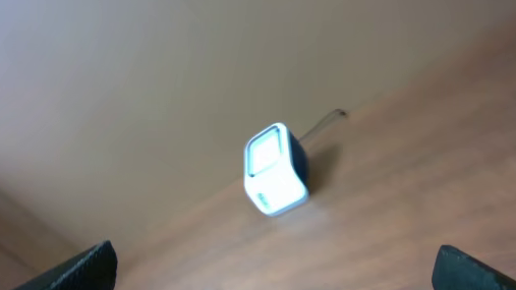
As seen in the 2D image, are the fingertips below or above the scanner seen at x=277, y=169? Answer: below
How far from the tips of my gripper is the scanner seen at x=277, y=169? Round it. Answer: 0.40m
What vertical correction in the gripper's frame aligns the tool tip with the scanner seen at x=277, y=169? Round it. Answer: 0.18m down
